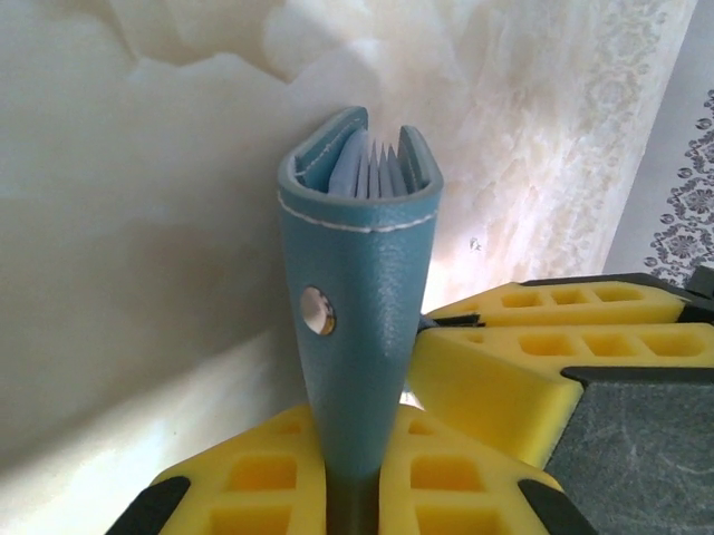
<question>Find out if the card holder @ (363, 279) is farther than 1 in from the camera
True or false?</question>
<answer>True.</answer>
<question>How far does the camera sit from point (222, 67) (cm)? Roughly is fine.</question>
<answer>8 cm.</answer>
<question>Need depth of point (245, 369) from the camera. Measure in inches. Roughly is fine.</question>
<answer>5 in.</answer>
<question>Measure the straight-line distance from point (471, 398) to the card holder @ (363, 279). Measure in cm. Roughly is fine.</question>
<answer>5 cm.</answer>
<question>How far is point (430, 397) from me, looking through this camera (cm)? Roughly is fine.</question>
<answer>10 cm.</answer>
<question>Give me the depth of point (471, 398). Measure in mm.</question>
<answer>91 mm.</answer>
